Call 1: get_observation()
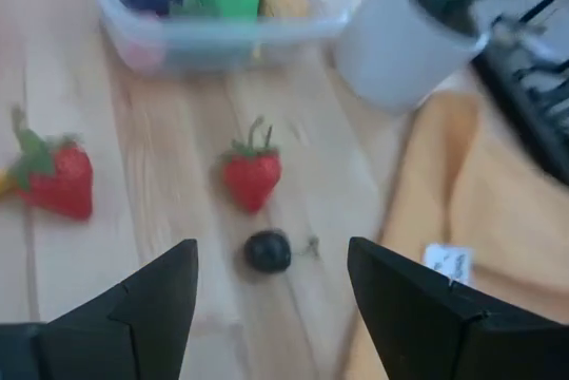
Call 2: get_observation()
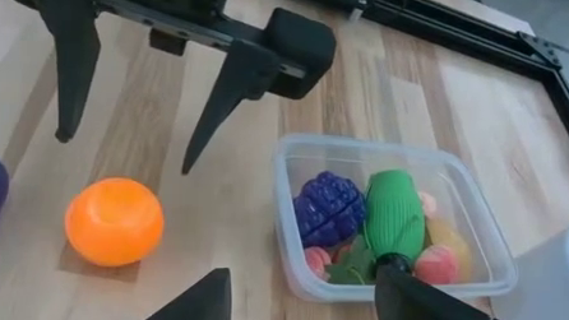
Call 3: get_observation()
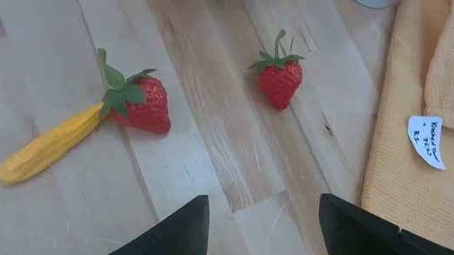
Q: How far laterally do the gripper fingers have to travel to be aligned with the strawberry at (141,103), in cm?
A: Left: 6.3 cm
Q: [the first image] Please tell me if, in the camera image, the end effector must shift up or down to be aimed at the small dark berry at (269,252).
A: Down
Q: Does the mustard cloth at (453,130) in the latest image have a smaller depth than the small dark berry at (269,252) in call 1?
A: Nope
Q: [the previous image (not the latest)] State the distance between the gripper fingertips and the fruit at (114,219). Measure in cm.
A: 14.7 cm
